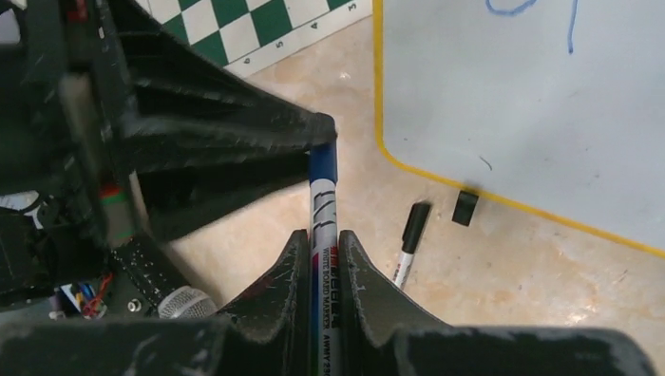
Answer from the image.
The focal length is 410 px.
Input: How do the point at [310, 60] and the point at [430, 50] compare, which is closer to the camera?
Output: The point at [430, 50], by the look of it.
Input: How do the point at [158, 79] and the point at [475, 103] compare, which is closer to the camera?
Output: The point at [158, 79], by the look of it.
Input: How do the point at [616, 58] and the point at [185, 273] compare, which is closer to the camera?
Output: The point at [616, 58], by the look of it.
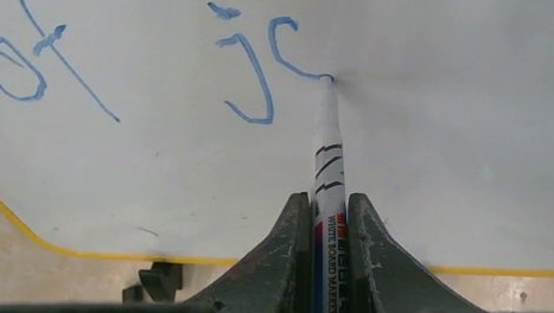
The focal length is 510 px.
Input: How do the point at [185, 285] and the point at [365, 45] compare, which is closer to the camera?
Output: The point at [365, 45], by the look of it.
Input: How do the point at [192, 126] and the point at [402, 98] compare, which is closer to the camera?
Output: The point at [402, 98], by the look of it.
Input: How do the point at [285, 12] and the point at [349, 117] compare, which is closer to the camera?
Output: The point at [285, 12], by the look of it.
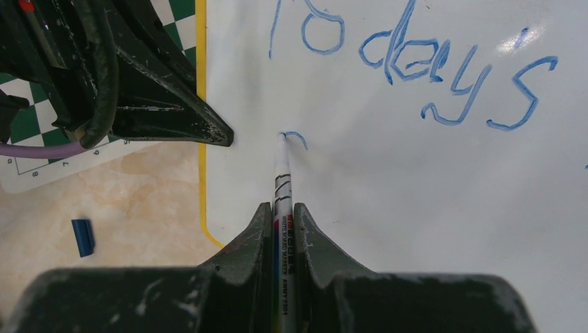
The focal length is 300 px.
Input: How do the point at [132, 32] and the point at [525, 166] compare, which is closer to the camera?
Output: The point at [525, 166], by the look of it.
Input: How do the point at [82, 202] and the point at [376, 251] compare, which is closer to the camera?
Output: The point at [376, 251], by the look of it.
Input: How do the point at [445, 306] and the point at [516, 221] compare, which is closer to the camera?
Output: The point at [445, 306], by the look of it.
